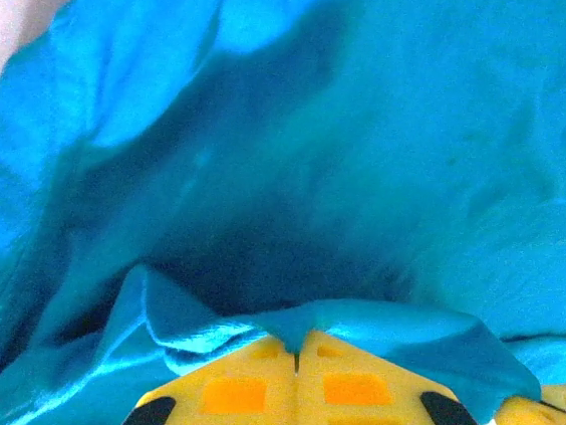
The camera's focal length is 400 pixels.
Operator: What's the distance to the surface at <208, 386> from the camera position?
Robot: around 6.8 cm
Operator: Give the depth of the surface at <93, 285> relative to the camera.
Robot: around 12.9 cm
Operator: Which sits in front relative to the camera, the surface at <17, 370> or the surface at <317, 360>?
Robot: the surface at <317, 360>
Operator: Okay, the surface at <549, 423> versus the surface at <453, 290>: which one's closer to the camera?
Robot: the surface at <549, 423>
Operator: Looking at this photo, what's the depth of the surface at <500, 375>?
Robot: around 16.4 cm
